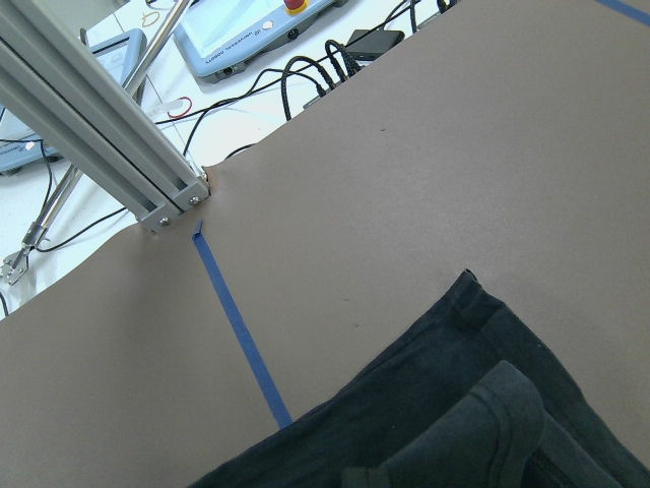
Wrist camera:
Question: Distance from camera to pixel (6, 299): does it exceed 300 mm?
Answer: Yep.

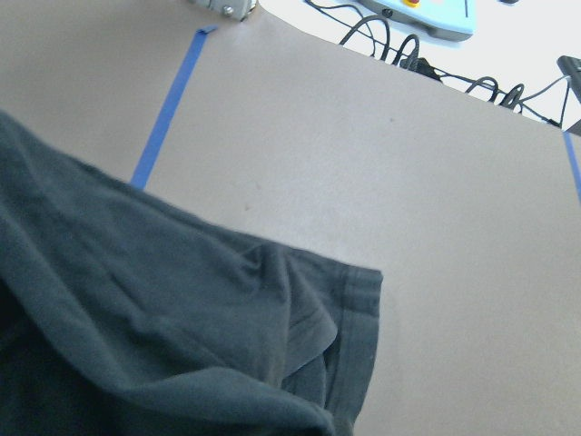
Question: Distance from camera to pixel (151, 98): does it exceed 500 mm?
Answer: Nope.

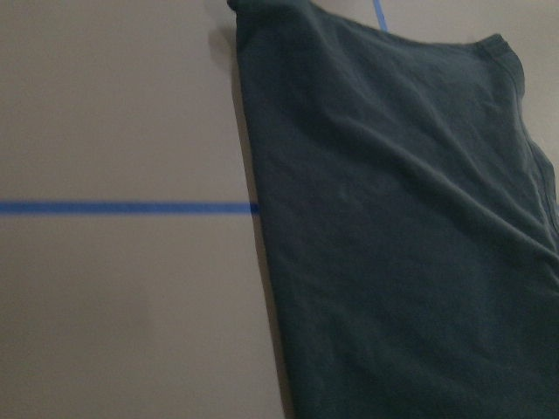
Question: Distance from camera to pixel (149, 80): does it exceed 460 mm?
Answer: Nope.

